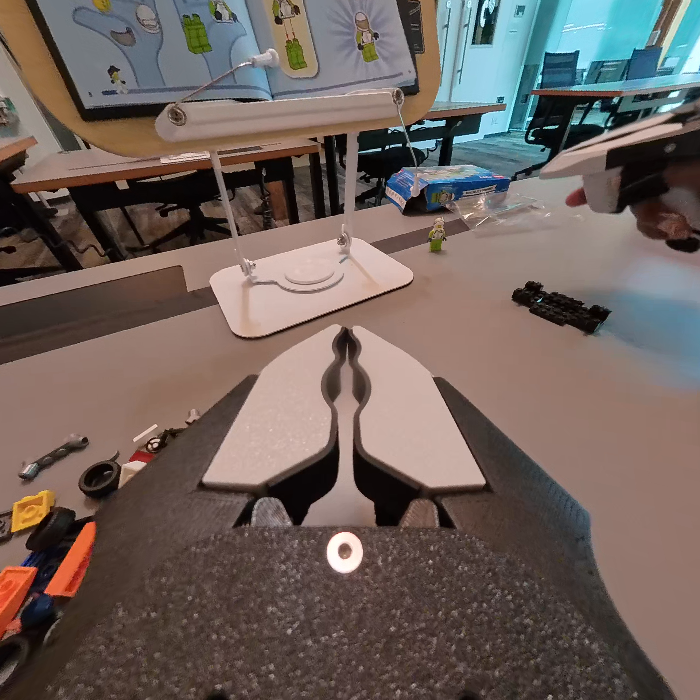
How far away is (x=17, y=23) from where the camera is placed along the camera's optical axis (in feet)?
0.571

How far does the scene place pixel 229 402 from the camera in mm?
83

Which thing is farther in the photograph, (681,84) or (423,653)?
(681,84)

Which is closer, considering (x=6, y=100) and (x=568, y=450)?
(x=568, y=450)

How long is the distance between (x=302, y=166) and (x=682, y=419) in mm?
4923

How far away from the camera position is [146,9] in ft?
0.604

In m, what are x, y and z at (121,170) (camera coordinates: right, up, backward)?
(-0.900, 0.709, -1.157)

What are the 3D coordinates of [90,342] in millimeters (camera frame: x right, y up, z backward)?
(-263, 8, -298)

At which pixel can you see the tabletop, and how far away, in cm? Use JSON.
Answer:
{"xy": [492, 378], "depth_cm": 23.9}

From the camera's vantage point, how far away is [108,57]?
0.611 feet

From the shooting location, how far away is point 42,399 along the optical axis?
0.243 m

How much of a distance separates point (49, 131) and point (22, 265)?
6.773ft

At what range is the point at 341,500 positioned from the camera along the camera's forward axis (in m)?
0.175

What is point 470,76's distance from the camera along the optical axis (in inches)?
177.17

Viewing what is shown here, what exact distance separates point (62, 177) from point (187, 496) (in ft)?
5.375

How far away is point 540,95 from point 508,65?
121.57 inches

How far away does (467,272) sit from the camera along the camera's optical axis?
0.368 meters

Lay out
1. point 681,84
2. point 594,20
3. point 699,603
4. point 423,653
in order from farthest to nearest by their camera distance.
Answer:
point 594,20 → point 681,84 → point 699,603 → point 423,653
